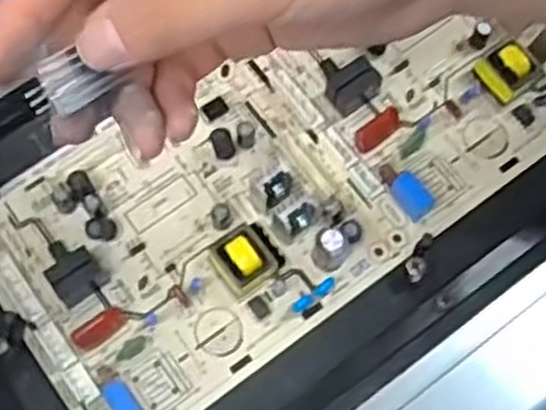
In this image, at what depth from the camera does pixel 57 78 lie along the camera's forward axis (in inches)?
8.50

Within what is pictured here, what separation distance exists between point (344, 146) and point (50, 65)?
16.9 centimetres

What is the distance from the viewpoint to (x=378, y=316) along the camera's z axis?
336 mm

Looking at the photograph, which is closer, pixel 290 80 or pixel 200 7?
pixel 200 7

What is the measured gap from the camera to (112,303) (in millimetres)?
333

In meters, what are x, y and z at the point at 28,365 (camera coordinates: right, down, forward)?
(-0.099, 0.065, 0.324)

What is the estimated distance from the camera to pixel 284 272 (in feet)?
1.12

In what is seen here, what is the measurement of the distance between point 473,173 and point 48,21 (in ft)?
0.67

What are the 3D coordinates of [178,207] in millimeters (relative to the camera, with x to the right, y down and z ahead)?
(-41, 1, 349)

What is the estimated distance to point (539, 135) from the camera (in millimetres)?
361

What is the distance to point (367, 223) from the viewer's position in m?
0.35

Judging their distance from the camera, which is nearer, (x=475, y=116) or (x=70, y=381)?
(x=70, y=381)

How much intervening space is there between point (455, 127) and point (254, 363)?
13.7 centimetres

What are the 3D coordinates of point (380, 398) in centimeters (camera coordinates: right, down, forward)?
(8.2, 14.8, 61.7)

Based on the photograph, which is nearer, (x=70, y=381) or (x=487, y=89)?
(x=70, y=381)

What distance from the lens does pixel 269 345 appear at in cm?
33.0

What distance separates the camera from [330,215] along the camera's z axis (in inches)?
13.34

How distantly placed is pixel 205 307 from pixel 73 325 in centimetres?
5.5

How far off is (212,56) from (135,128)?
0.04 meters

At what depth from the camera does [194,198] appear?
1.151 feet

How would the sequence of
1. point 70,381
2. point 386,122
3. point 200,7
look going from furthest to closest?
point 386,122 > point 70,381 > point 200,7

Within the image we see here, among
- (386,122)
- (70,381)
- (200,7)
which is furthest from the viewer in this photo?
(386,122)

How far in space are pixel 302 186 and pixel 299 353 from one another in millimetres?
73
